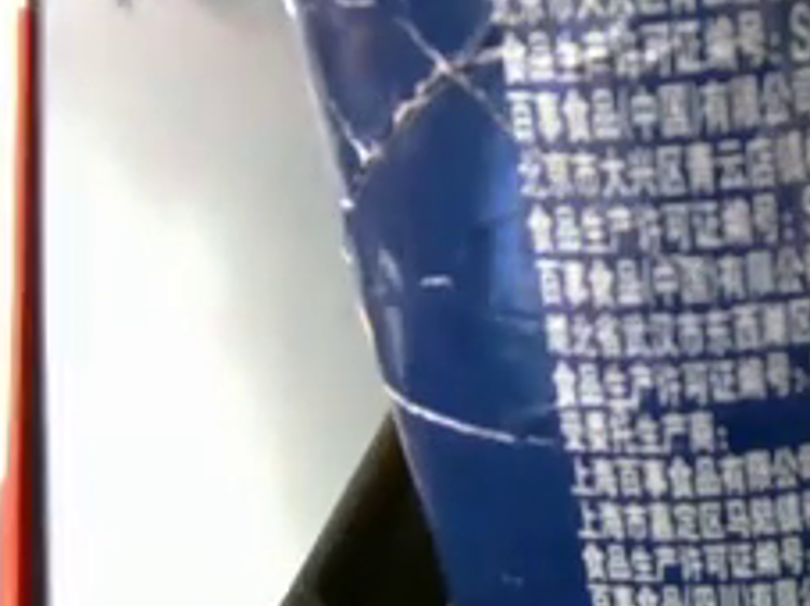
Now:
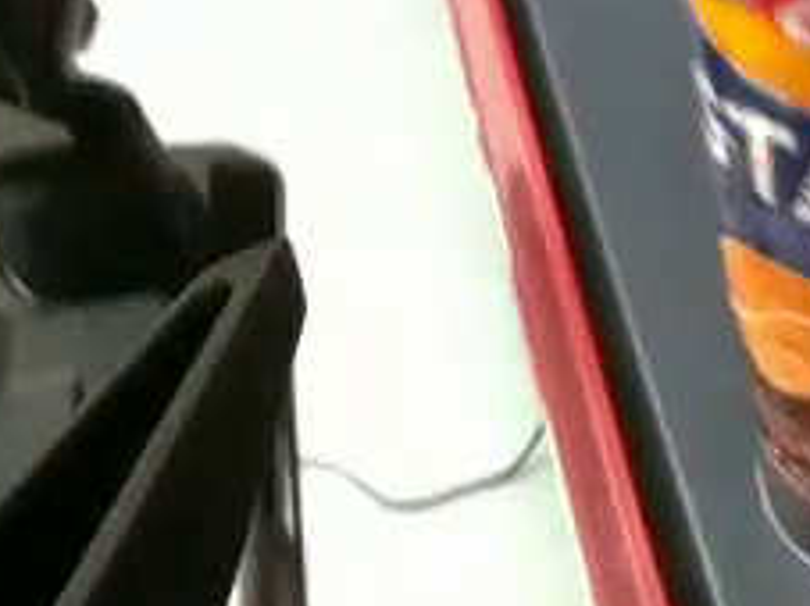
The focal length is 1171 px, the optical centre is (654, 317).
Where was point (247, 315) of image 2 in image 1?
on the gripper
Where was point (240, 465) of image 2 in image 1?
on the gripper
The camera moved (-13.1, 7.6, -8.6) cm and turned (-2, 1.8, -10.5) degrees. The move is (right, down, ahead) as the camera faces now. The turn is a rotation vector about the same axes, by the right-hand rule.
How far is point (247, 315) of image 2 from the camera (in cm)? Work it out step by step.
Same point in image 1: it moves with the camera, so can't triangulate
Estimated depth ≈ 11.2 cm
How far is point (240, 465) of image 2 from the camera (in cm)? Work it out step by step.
Same point in image 1: it moves with the camera, so can't triangulate
Estimated depth ≈ 10.9 cm
